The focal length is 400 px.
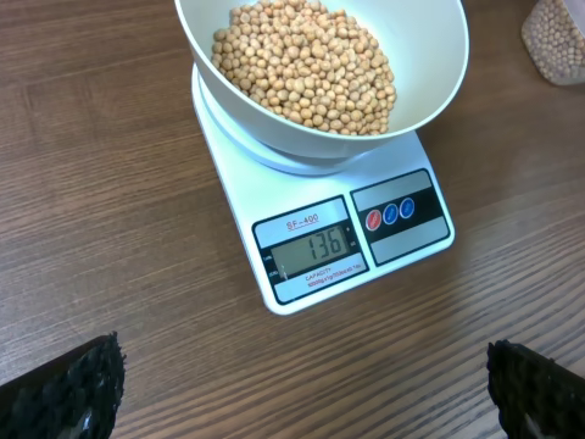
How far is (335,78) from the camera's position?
25.2 cm

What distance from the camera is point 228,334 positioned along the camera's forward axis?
0.254 meters

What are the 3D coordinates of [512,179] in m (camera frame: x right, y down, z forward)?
(0.193, -0.035, 0.334)

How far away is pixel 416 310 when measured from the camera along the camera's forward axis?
28.4cm

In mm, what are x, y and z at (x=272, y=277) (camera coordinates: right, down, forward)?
(-12, 37, 252)

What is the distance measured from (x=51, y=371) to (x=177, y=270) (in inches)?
7.30

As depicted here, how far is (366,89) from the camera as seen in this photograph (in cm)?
25.9

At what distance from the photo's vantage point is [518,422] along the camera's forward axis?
0.085m

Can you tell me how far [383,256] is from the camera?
273mm

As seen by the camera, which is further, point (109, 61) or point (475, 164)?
point (475, 164)

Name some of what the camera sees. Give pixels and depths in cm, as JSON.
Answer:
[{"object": "scale", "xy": [350, 238], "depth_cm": 26.9}]

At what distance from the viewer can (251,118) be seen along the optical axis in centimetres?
20.1

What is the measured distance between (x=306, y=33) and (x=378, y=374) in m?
0.234

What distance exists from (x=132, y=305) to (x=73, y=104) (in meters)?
0.143

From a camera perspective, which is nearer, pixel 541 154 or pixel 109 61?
pixel 109 61

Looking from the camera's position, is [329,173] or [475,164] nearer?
[329,173]

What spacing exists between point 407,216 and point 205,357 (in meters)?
0.167

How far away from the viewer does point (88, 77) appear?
0.282m
